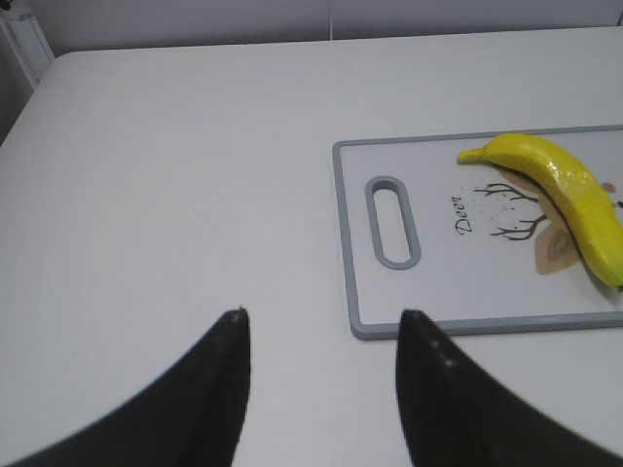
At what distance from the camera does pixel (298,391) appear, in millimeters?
I'd estimate 347mm.

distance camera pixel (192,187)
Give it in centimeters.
The camera is 49.3cm from pixel (192,187).

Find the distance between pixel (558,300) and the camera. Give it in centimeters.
Maybe 38.2cm.

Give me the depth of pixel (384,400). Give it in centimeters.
I'd say 33.9cm.

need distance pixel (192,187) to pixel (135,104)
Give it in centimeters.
My estimate is 18.0cm.

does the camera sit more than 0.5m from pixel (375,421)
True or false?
False

